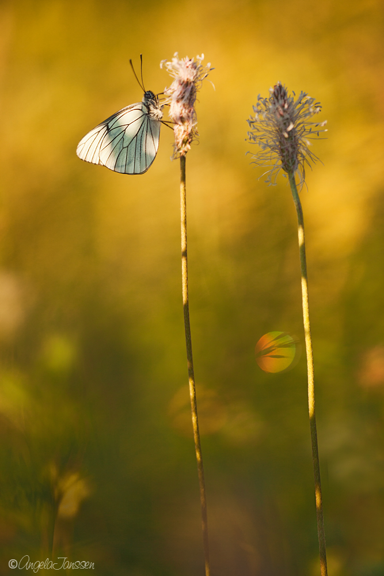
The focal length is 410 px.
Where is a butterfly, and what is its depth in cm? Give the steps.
Location: (125, 136)
Edge pixels: (92, 163), (159, 104)
Apparent span = sqrt((159 - 92)^2 + (163 - 104)^2) = 89 px
Actual span: about 3.3 cm
Depth = focal length * actual span / apparent span = 410 * 3.3 / 89 = 15.2 cm
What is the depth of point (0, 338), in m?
0.181
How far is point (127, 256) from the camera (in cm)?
18.3
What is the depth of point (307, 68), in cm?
16.8
